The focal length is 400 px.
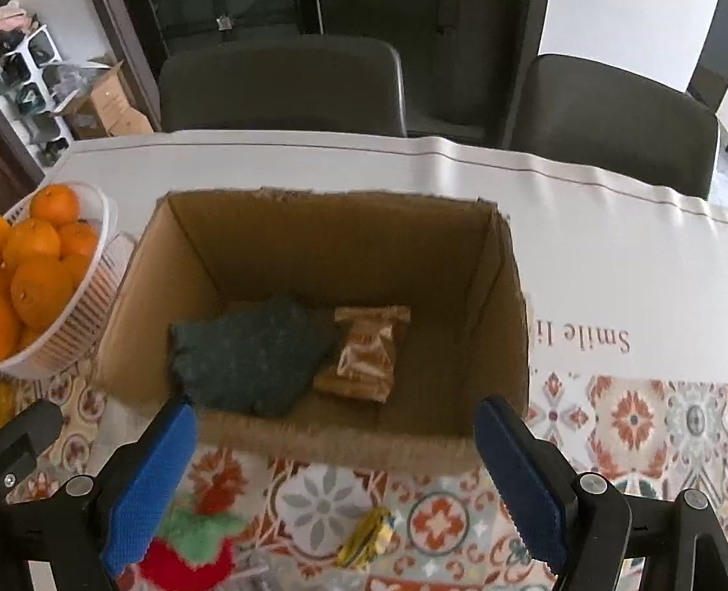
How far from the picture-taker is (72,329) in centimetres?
32.1

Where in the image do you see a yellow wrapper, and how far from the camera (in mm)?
(364, 528), 265 mm

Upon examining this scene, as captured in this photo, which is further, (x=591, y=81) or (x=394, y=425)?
(x=591, y=81)

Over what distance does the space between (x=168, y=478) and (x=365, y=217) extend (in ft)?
0.665

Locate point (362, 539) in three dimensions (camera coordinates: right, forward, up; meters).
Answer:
(0.002, 0.257, -0.178)

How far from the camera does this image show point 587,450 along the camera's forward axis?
0.301 metres

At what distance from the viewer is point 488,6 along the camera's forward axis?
112.3 cm

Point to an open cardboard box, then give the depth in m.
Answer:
(328, 440), 0.175 m

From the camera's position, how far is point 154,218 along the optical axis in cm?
24.8

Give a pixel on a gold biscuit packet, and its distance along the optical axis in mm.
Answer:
(364, 352), 313 mm

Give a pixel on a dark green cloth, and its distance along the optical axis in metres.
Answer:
(249, 358), 0.299 metres

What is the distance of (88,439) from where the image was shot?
313mm

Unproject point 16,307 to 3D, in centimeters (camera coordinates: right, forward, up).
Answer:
(-32.0, 27.1, -1.2)

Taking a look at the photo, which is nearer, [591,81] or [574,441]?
[574,441]

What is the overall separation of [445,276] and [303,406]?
0.510 feet

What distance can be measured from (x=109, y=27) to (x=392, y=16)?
74.26 inches

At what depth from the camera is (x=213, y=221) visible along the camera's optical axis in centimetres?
27.5

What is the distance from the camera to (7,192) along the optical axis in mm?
1392

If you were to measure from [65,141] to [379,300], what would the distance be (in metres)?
1.838

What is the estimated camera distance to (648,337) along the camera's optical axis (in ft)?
1.151
